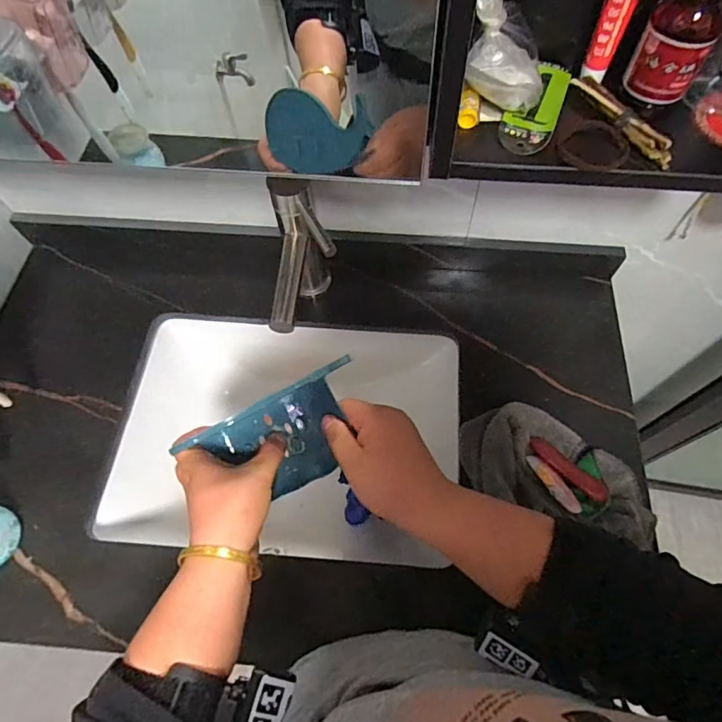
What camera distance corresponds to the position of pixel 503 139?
1.141ft

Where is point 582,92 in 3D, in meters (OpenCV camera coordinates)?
(0.170, -0.205, 0.355)

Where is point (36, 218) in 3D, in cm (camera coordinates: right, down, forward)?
(-41.2, -18.4, 62.8)

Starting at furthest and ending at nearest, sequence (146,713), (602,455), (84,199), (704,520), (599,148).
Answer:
1. (704,520)
2. (84,199)
3. (602,455)
4. (599,148)
5. (146,713)

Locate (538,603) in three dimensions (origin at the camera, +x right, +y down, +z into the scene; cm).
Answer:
(12.6, 17.1, 35.3)

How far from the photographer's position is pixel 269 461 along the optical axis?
395mm

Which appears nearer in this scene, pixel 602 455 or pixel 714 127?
pixel 714 127

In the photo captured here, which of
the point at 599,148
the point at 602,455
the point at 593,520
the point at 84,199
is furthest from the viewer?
the point at 84,199

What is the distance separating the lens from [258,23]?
108.4 cm

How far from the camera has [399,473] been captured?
1.192ft

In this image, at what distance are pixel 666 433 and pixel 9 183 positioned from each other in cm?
102.7

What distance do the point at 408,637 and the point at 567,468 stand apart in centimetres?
22.9

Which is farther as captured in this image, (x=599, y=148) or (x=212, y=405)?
(x=212, y=405)

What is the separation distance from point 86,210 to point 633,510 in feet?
2.378

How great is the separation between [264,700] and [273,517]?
0.311m

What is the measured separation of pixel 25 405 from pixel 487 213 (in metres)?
0.572

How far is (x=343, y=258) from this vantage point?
0.646 m

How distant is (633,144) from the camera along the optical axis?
33.4 centimetres

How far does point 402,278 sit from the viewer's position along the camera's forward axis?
71.0 cm

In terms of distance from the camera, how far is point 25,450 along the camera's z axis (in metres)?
0.570

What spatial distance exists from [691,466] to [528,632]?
1343mm

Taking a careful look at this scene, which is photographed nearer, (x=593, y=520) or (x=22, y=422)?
(x=593, y=520)

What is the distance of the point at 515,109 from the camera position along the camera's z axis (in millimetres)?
343
